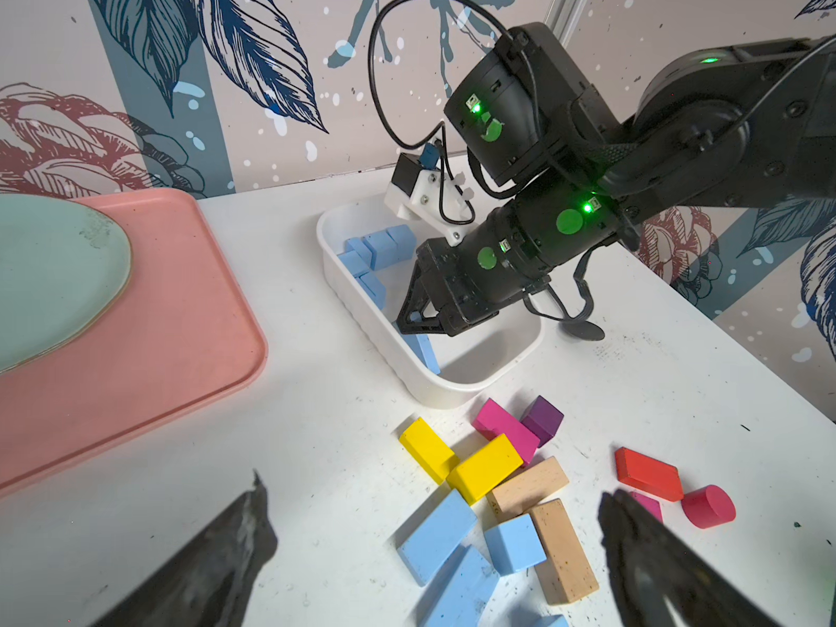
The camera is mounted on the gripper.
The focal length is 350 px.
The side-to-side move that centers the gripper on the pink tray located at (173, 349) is 226 mm to the left.
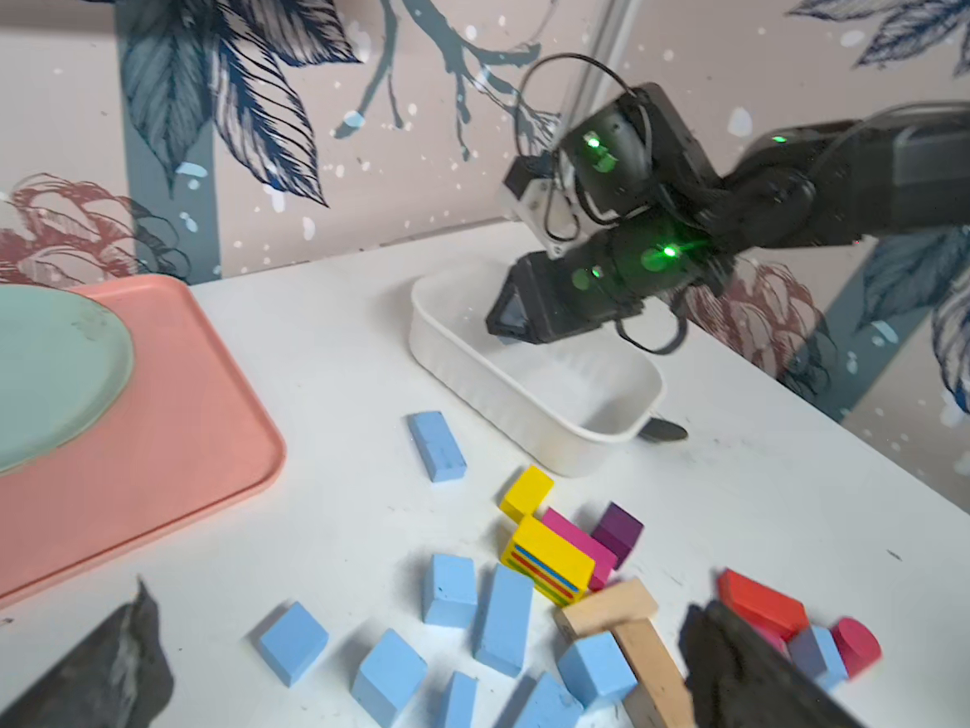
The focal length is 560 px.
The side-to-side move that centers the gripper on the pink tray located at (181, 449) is 179 mm to the left.
